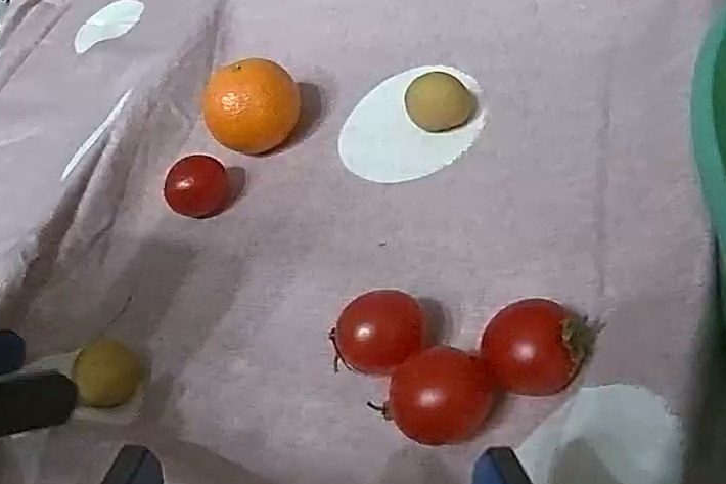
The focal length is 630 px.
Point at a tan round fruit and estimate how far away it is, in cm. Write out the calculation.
Position in the image: (436, 98)
Opposite edges: (421, 74), (457, 128)
Size in the image = √((457 - 421)² + (128 - 74)²) = 65 px
True size ≈ 2.7 cm
Depth = focal length · true size / size in the image = 630 · 2.7 / 65 = 26.2 cm
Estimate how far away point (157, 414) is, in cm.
23.3
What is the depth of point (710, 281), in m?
0.14
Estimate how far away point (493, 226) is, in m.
0.22
